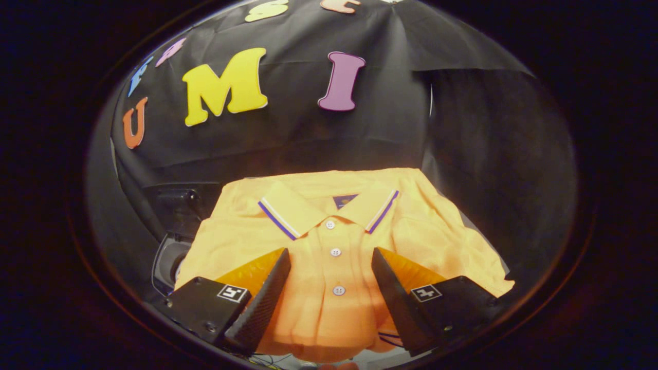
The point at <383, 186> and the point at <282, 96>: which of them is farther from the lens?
the point at <282, 96>

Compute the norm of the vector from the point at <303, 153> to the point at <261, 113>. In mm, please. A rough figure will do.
250 millimeters

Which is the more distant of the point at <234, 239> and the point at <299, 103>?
the point at <299, 103>

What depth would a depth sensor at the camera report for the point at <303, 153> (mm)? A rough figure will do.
643 millimeters

